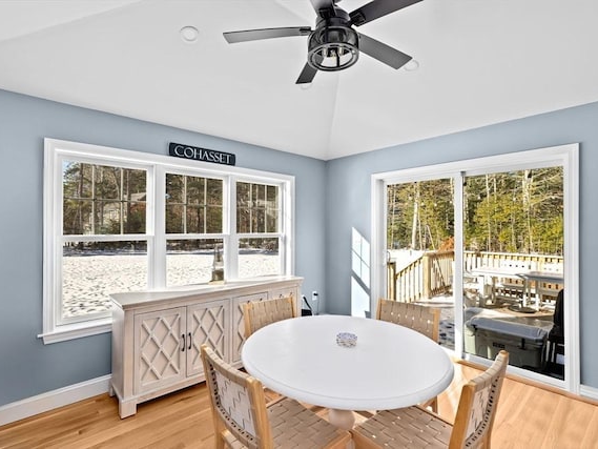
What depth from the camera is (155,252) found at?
119 inches

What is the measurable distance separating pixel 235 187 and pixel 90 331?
79.3 inches

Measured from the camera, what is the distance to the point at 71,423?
7.39 feet

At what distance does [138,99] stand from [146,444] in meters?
2.65

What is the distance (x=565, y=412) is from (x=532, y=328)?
78 cm

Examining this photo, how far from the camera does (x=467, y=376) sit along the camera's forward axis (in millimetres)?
3099

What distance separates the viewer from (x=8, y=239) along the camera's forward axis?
2.25 m

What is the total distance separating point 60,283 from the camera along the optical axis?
2.50 metres

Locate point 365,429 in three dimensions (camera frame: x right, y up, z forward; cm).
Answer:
(32, -101, 155)

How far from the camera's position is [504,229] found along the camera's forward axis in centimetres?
325

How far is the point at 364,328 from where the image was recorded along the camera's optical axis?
211 centimetres

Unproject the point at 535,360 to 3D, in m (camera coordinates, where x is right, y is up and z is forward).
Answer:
(2.25, -1.29, 3.05)

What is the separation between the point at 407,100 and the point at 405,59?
1528 mm

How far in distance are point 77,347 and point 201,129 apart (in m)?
2.29

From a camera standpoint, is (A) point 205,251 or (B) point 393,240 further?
(B) point 393,240

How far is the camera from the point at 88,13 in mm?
1807

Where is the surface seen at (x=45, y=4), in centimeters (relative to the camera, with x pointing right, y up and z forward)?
(-137, 118, 164)

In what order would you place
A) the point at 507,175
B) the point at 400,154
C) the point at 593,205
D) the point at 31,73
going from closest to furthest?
the point at 31,73
the point at 593,205
the point at 507,175
the point at 400,154

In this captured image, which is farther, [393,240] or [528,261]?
[393,240]

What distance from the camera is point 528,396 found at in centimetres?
274

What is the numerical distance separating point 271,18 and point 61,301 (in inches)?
111

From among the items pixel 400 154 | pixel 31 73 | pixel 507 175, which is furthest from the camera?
pixel 400 154

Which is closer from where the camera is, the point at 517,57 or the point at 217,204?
the point at 517,57
